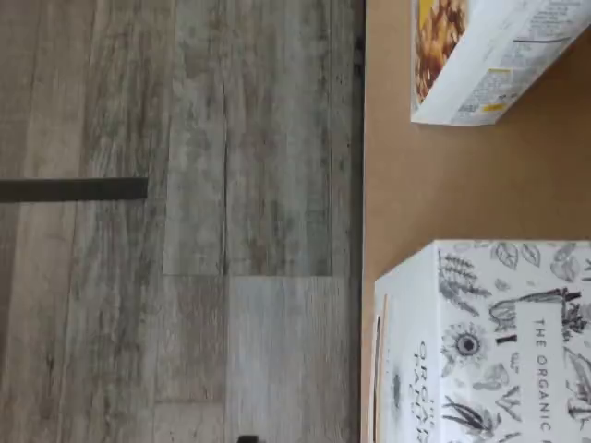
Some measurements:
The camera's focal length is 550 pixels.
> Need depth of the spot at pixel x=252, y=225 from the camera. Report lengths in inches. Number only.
17.7
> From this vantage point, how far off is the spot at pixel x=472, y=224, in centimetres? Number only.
37.6
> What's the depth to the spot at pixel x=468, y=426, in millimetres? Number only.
178
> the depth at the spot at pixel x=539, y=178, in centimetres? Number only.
38.1
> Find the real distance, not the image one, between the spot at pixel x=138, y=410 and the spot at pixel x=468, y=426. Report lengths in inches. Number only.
12.3
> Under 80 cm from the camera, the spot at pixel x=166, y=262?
yes
